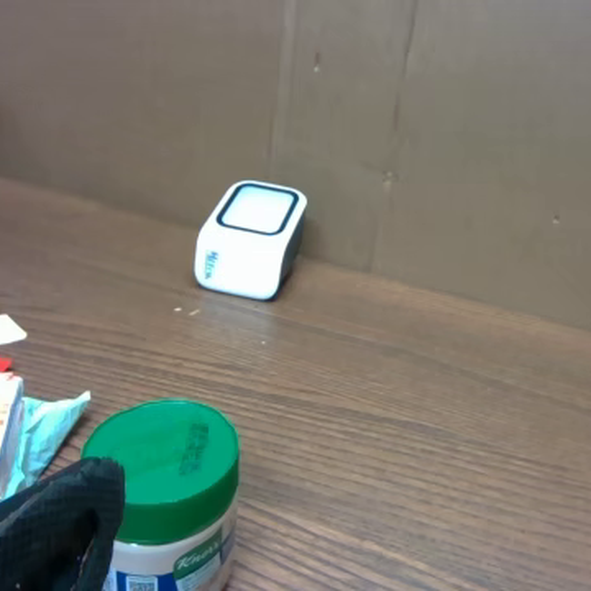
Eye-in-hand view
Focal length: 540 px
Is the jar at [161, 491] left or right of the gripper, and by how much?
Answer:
left 87mm
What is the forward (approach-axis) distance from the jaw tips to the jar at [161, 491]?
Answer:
88mm
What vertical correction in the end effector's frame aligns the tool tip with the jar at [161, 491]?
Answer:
down 90mm
